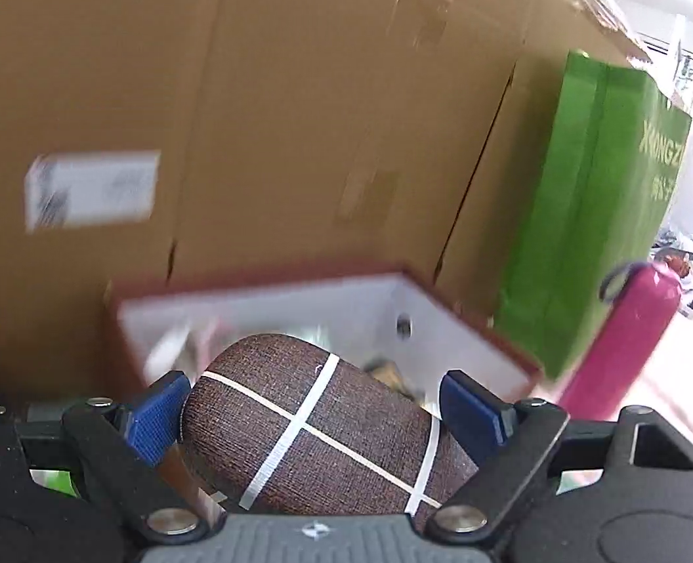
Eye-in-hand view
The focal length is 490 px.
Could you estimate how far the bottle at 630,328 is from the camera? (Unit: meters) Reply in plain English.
From the viewpoint of this photo, the bottle at 630,328 is 0.401m away.

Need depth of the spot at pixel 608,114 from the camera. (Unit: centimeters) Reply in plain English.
Measured from the camera, the spot at pixel 608,114 is 43.7cm away.

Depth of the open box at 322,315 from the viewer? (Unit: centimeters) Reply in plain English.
In this image, the depth of the open box at 322,315 is roughly 44.0cm.

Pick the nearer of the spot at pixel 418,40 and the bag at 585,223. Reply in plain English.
Measured from the camera, the closer of the spot at pixel 418,40 and the bag at 585,223 is the spot at pixel 418,40.

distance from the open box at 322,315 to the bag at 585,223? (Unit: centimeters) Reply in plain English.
A string stretched from the open box at 322,315 to the bag at 585,223 would measure 29.7cm.

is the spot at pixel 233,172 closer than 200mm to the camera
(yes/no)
no

